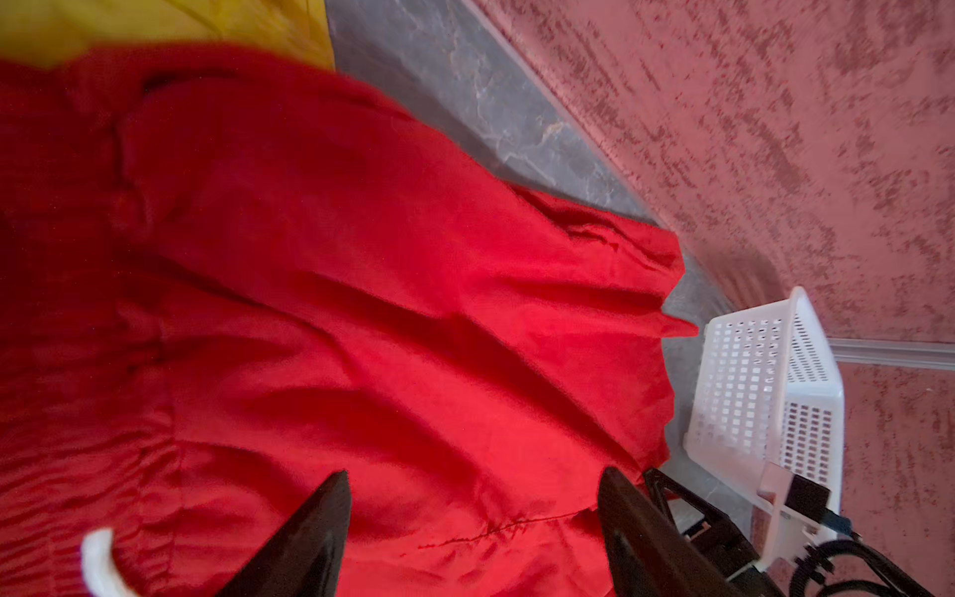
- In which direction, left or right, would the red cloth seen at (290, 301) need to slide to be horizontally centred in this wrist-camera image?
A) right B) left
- A
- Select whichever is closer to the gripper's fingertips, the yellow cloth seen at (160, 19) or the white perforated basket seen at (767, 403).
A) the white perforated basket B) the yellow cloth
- B
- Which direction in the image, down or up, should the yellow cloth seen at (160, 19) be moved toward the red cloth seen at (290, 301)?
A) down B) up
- A
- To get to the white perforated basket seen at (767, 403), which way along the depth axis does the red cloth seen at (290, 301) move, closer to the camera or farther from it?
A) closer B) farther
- B
